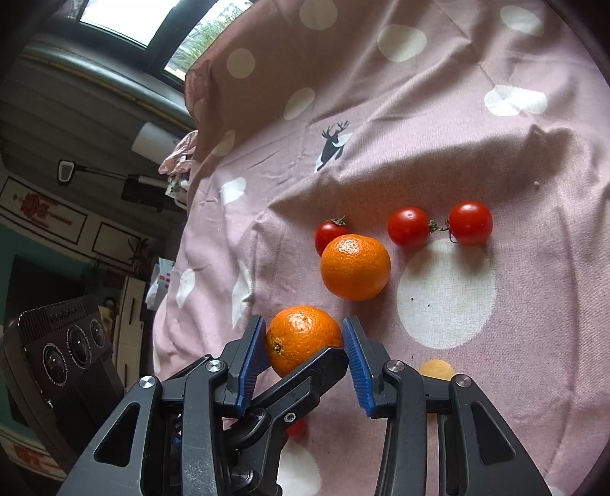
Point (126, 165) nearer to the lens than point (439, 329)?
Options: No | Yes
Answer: No
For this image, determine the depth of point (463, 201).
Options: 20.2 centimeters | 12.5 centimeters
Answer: 12.5 centimeters
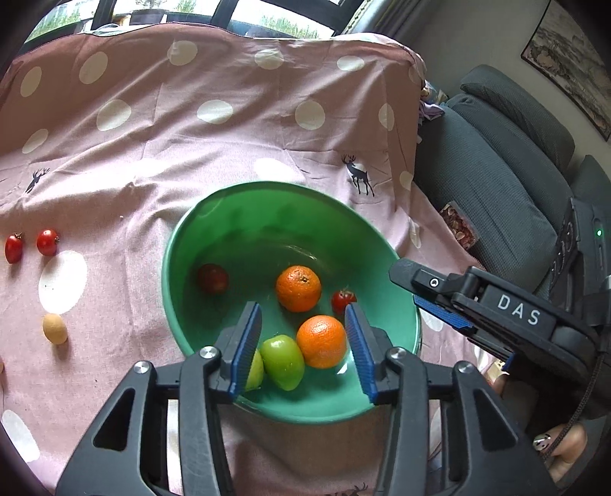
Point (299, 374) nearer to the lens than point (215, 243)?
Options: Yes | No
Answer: Yes
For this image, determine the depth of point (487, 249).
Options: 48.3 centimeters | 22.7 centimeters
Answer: 48.3 centimeters
